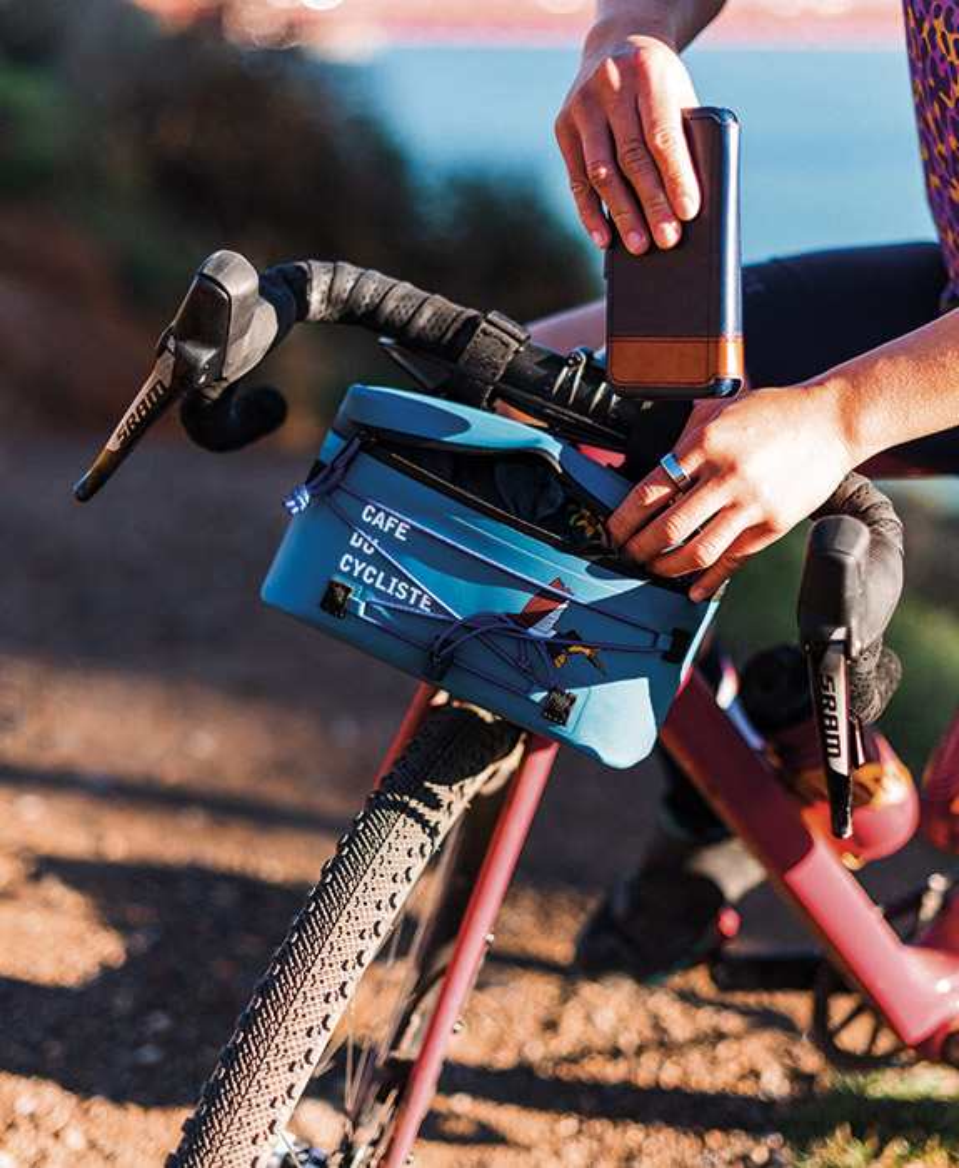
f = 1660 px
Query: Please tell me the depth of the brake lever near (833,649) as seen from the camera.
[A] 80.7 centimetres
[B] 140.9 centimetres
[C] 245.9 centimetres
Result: [A]
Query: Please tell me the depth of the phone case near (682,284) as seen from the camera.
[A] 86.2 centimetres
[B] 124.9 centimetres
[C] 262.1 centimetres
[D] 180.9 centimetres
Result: [A]
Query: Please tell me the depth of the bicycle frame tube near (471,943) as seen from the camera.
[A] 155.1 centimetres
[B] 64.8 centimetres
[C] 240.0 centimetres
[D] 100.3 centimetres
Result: [D]
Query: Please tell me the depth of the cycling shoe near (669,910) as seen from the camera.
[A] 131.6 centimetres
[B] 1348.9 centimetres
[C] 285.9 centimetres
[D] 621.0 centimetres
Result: [A]
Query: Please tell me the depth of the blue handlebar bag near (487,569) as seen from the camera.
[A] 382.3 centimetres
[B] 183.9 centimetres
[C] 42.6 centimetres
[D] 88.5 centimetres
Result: [D]
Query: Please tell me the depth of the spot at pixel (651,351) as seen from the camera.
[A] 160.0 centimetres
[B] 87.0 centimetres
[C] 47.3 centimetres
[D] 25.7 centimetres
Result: [B]
